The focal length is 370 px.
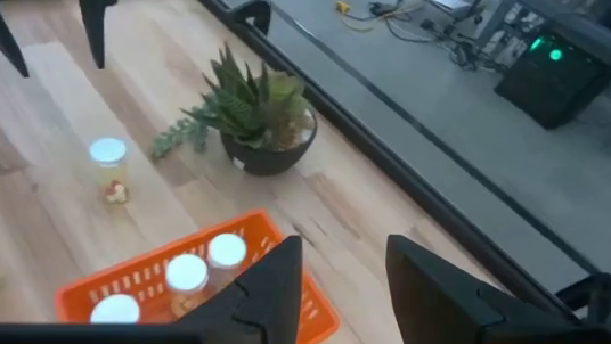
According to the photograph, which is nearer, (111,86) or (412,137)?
(111,86)

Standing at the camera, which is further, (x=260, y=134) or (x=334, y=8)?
(x=334, y=8)

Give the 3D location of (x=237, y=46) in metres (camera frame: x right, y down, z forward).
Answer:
(-0.101, -0.187, 0.557)

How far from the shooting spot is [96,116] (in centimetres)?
39.8

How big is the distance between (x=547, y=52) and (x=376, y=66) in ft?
3.567

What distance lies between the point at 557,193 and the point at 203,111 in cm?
221.0

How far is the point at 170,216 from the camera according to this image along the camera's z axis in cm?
34.2

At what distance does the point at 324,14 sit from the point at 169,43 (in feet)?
7.918

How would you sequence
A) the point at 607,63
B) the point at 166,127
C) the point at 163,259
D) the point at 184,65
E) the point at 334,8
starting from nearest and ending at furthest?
1. the point at 163,259
2. the point at 166,127
3. the point at 184,65
4. the point at 607,63
5. the point at 334,8

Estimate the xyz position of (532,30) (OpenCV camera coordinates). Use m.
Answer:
(1.562, -0.974, 2.533)

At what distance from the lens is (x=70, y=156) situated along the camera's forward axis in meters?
0.357

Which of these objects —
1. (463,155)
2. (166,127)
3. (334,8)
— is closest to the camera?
(166,127)

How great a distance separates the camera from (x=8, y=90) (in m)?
0.390

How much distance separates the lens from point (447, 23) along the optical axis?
2962 mm

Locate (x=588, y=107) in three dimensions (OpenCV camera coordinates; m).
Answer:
(2.165, -0.492, 2.790)

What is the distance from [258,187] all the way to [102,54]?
18.4 cm

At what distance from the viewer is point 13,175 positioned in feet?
1.078

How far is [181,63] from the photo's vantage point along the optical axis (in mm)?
497

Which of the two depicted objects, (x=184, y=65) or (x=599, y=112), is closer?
(x=184, y=65)

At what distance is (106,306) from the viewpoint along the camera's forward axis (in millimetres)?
219

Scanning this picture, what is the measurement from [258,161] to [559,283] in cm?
174.0

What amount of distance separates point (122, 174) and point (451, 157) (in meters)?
1.889

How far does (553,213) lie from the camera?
1872 mm
